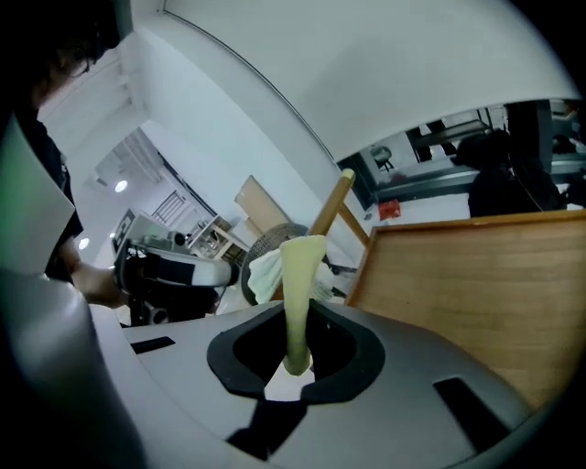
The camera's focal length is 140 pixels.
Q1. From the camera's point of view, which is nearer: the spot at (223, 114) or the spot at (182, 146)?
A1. It's the spot at (223, 114).

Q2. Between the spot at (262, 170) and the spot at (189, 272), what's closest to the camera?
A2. The spot at (189, 272) is nearer the lens.

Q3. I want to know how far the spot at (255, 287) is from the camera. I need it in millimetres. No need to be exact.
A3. Depth: 684 millimeters.

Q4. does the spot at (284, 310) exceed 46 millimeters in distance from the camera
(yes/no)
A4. yes

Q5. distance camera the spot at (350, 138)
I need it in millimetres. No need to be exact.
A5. It's about 492 millimeters away.

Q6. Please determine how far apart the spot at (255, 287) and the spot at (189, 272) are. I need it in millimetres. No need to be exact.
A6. Somewhere around 642 millimeters.

